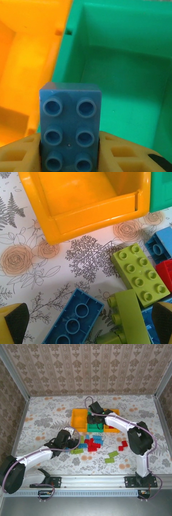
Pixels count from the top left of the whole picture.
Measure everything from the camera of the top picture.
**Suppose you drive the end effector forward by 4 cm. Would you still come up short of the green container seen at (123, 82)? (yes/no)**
yes

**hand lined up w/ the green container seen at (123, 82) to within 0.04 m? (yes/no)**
no

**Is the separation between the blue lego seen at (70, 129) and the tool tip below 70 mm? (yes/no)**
yes

